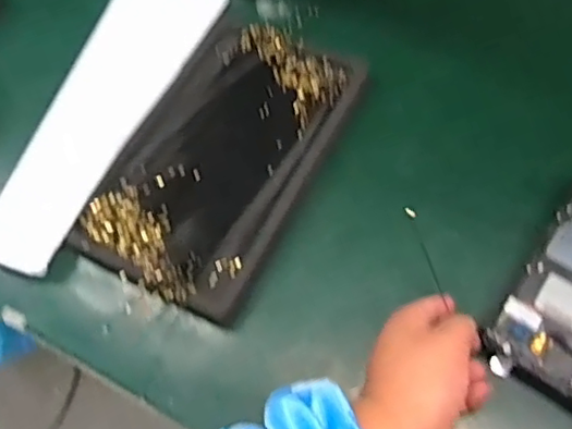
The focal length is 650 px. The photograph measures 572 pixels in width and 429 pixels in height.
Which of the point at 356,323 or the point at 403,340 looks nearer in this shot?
the point at 403,340

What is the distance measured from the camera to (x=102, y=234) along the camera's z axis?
1.692 ft

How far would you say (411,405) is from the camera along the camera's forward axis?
14.60 inches

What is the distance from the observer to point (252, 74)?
1.855ft

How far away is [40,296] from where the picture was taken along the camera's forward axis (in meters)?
0.511

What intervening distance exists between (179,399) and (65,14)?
1.342 ft

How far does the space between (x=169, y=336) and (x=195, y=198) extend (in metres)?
0.109

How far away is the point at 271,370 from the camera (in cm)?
46.4

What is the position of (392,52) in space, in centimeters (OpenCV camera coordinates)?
(9.9, -15.0, 58.6)

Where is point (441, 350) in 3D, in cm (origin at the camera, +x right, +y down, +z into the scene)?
(9.0, 7.6, 38.2)

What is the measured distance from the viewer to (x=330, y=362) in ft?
1.521

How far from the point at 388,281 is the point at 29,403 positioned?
3.812 feet

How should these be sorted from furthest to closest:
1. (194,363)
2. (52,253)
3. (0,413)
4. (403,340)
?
(0,413) → (52,253) → (194,363) → (403,340)

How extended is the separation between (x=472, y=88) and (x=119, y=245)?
1.074ft

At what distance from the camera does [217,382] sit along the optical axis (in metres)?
0.461

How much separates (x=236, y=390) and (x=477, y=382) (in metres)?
0.159

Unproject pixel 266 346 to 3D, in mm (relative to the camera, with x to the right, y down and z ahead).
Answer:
(-13, 90, 470)

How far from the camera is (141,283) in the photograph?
0.491 meters

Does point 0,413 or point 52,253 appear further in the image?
point 0,413

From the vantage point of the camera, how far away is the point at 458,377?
0.379 m

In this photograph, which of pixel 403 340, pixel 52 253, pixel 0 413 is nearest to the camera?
pixel 403 340

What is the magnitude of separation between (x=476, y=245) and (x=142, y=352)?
24.8cm

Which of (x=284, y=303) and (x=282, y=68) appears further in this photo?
(x=282, y=68)
